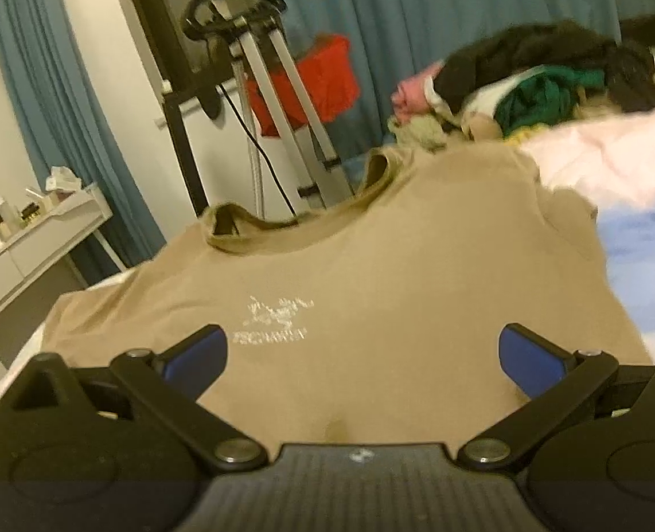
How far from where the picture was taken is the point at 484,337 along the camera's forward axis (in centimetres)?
23.1

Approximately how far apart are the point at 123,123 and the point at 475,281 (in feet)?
5.808

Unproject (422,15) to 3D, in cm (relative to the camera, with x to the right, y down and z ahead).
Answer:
(29.6, -80.5, 118.0)

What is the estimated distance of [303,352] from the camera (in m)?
0.287

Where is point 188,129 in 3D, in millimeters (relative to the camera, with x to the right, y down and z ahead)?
(-562, -531, 1580)

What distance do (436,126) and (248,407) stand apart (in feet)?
3.305

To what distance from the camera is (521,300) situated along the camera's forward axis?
0.227 metres

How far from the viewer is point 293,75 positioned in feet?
3.347

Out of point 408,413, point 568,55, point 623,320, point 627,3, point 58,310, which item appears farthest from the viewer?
point 627,3

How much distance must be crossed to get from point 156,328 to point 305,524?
1.181 feet

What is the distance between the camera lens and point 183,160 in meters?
1.034

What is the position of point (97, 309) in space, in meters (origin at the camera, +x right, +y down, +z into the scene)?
(-0.280, 0.057, 0.462)

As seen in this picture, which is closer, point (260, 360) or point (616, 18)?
point (260, 360)

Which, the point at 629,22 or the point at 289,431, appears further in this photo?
the point at 629,22

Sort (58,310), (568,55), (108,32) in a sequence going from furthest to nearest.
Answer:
(108,32) → (568,55) → (58,310)

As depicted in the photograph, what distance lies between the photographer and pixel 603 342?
0.172 meters

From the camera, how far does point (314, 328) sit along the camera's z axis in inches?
12.08

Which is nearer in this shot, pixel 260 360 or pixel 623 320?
pixel 623 320

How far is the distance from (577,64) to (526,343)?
1.020 metres

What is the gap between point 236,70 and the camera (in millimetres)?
949

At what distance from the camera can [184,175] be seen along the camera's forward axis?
41.09 inches

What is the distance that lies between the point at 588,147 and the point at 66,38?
1924 mm

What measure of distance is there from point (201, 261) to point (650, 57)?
110.5 cm
